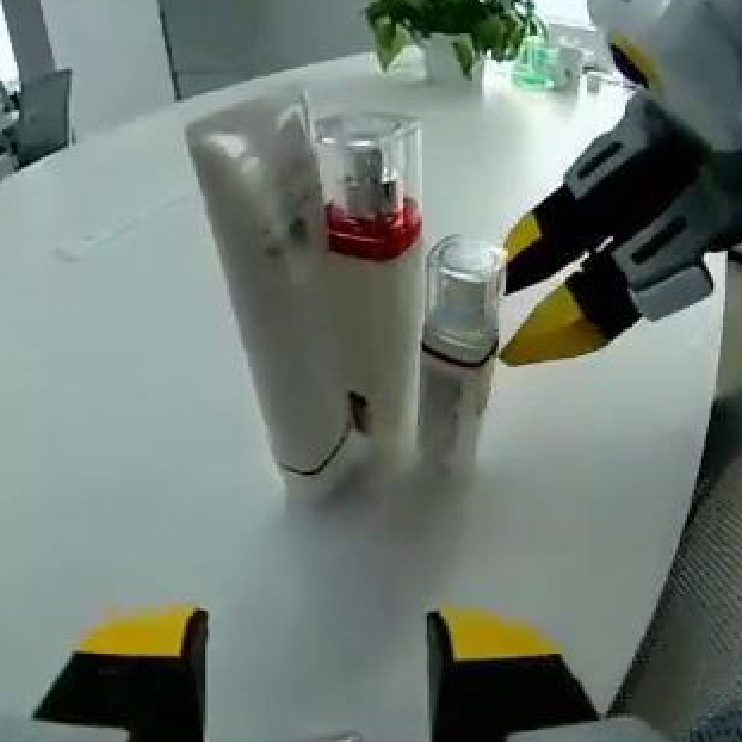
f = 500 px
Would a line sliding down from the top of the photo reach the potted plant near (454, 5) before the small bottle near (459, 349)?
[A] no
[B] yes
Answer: B
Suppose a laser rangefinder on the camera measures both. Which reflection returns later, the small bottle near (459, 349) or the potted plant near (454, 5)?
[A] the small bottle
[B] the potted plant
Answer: B
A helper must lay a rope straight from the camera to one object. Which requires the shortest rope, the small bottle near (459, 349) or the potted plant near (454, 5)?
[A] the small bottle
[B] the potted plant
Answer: A
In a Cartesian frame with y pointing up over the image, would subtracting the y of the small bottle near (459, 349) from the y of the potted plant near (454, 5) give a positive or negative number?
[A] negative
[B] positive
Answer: B
